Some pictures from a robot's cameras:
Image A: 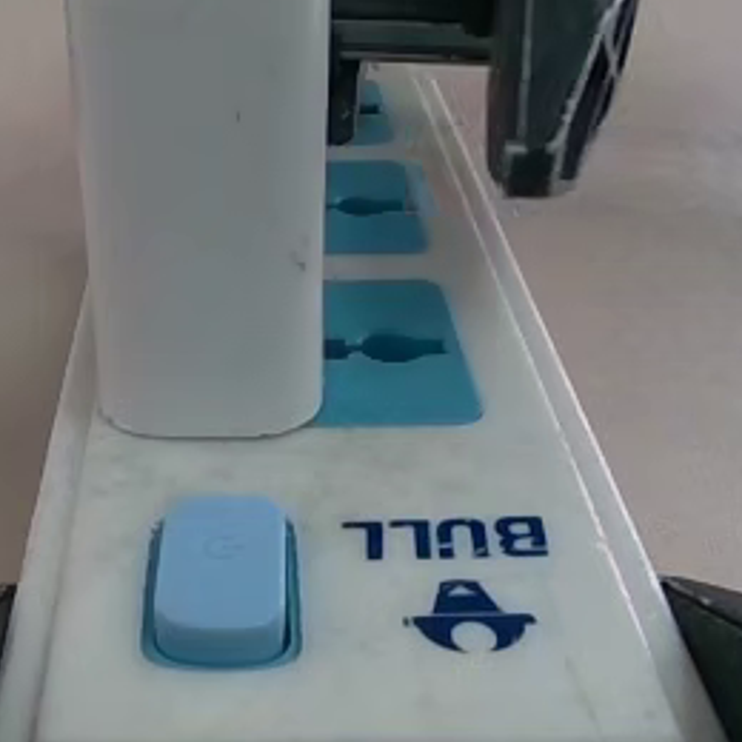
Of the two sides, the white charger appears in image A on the left.
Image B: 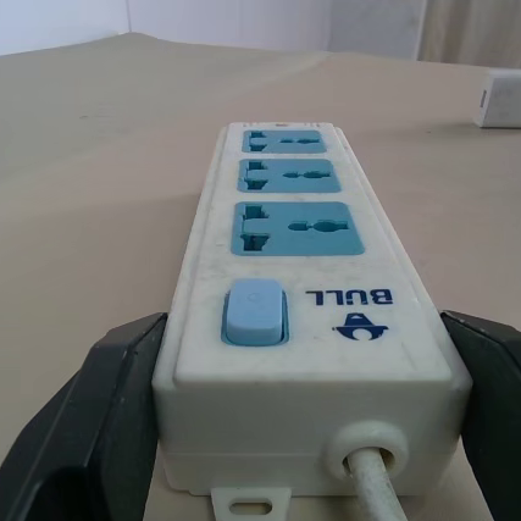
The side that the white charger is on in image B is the right.
